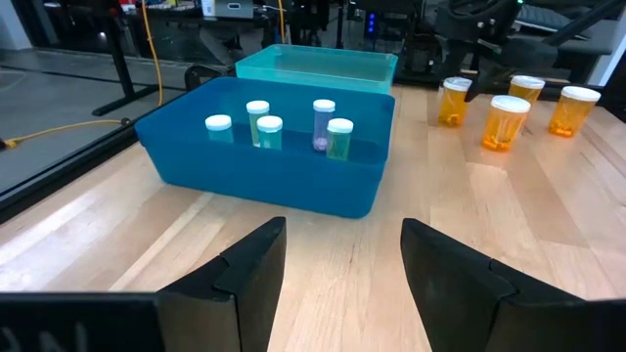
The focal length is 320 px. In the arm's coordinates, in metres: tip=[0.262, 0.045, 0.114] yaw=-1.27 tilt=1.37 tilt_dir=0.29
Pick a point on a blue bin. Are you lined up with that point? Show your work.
Blue bin: at (291, 177)
Spot straight below the gripper: below the picture
Error right in the picture ≈ -0.028 m
Error up in the picture ≈ 0.173 m
Picture right, in the arm's axes = (cos(yaw), sin(yaw)) = (cos(-1.27), sin(-1.27)) = (0.296, -0.955)
Picture up, in the arm's axes = (-sin(yaw), cos(yaw)) = (0.955, 0.296)
Move = error right × picture right + error up × picture up = -0.028 × (0.296, -0.955) + 0.173 × (0.955, 0.296) = (0.157, 0.078) m
New position = tip + move = (0.262, 0.045) + (0.157, 0.078) = (0.419, 0.123) m
Distance to move = √(0.157² + 0.078²) = 0.175 m
Lined up (within 0.02 m)? 0.175 ≥ 0.02, so no
